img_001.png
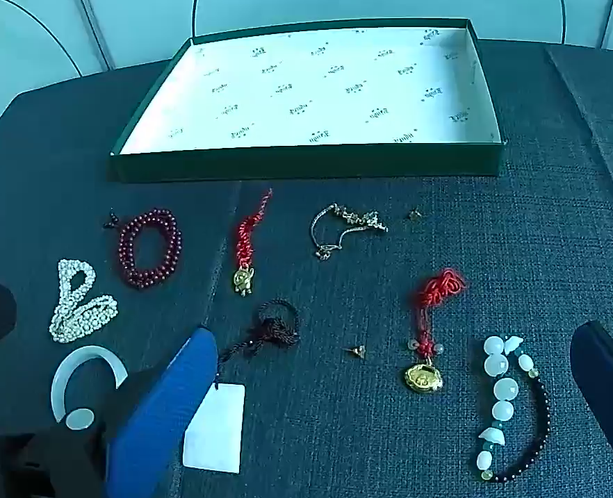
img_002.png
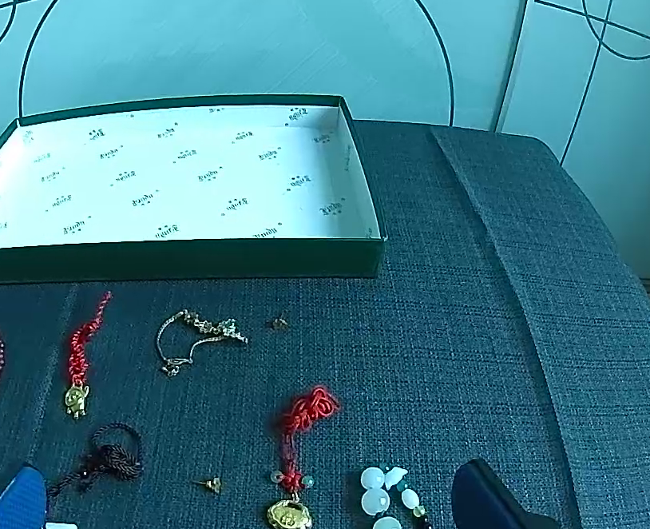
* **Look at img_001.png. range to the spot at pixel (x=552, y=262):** 255 mm
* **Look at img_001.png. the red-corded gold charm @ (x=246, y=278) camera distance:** 286 mm
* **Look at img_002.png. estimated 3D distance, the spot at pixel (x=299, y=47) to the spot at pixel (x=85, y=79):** 230 mm
